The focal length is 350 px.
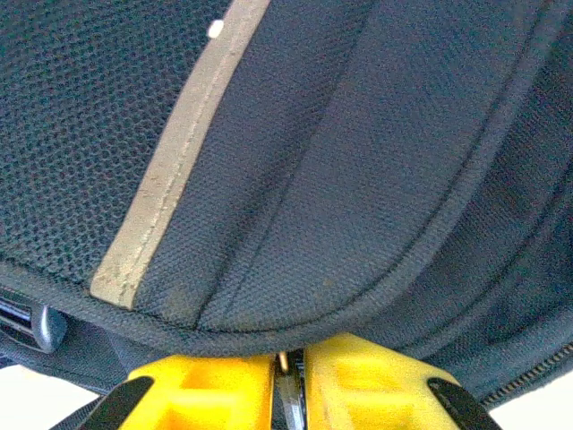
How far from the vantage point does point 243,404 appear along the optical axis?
0.06 metres

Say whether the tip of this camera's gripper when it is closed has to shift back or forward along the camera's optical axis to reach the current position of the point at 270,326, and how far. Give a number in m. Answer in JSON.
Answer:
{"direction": "back", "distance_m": 0.027}

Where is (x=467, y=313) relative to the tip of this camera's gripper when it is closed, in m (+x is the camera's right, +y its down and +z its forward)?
(0.054, -0.004, 0.013)

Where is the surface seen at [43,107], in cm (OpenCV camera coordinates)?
(-4.9, -2.2, 7.1)

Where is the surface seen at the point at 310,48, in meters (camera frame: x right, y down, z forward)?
(0.005, -0.033, 0.070)

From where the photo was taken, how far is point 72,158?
0.07 metres

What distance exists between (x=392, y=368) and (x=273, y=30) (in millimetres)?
71

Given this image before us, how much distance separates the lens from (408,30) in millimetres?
73

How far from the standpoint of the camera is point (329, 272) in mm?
69

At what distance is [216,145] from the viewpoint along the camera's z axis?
7.0 cm

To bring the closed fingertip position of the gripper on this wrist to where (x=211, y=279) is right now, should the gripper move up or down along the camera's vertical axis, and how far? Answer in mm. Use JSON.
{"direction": "up", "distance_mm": 21}

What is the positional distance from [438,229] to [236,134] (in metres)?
0.04

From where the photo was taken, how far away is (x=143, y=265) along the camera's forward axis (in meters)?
0.07

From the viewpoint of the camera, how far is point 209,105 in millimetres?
70

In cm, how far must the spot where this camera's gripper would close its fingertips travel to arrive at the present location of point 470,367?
6.9

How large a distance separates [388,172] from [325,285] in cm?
2.6

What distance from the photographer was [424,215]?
7.0 cm

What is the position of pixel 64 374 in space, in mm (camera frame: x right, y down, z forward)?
(-94, 68, 150)

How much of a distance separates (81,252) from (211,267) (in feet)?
0.09

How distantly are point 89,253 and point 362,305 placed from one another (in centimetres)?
5.5

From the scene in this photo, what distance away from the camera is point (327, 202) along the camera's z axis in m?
0.07

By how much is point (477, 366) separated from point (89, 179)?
129 millimetres
